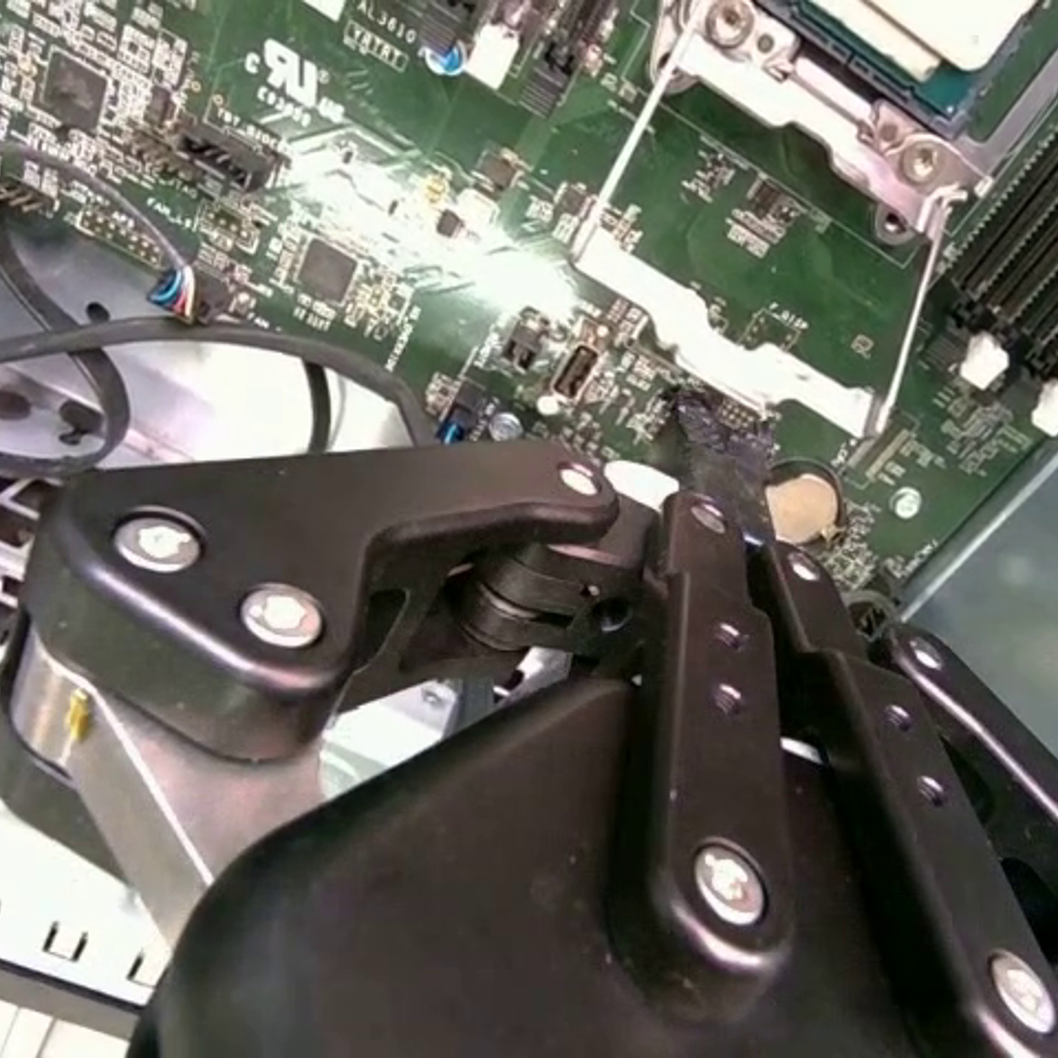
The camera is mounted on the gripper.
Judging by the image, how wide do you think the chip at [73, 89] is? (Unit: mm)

13 mm

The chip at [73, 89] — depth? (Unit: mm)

176 mm

